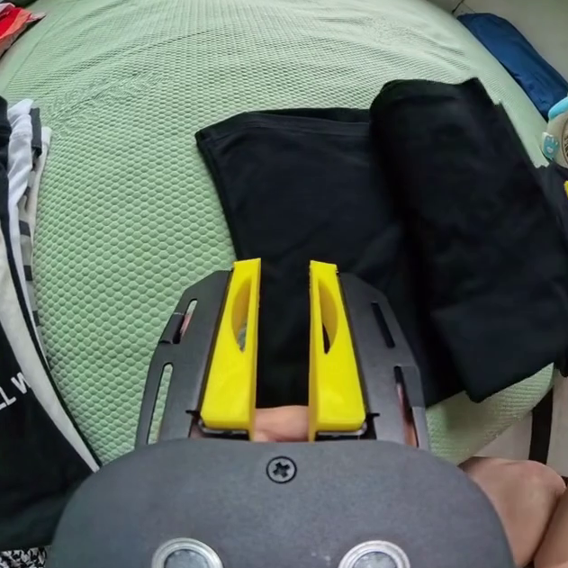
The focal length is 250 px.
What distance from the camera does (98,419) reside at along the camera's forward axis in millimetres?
176

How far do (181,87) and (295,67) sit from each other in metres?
0.17

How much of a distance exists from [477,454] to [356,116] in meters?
0.49

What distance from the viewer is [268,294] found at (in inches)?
8.69

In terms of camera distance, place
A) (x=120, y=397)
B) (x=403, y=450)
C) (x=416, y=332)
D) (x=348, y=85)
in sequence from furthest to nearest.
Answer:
(x=348, y=85)
(x=416, y=332)
(x=120, y=397)
(x=403, y=450)

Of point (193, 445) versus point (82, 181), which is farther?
point (82, 181)

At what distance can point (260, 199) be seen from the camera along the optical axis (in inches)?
9.00

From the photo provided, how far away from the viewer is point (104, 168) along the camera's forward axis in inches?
8.05

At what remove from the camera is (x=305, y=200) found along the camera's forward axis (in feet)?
0.79

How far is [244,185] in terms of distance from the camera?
0.23m

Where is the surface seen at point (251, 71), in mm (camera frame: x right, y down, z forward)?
(-45, -289, 269)

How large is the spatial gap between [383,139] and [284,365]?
26.0 centimetres

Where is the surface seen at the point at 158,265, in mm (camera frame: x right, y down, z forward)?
(-110, -16, 206)

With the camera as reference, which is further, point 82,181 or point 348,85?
point 348,85

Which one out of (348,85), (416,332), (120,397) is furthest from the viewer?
(348,85)

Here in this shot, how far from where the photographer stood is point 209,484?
4.4 cm

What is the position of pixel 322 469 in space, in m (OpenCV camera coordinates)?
(0.009, 0.042, 0.048)

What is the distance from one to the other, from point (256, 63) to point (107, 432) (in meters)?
0.48

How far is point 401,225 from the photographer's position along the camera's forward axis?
259 mm

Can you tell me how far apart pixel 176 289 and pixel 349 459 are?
196 mm

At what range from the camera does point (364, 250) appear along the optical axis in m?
0.25

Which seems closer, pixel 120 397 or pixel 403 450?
pixel 403 450

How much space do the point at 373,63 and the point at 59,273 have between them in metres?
0.56
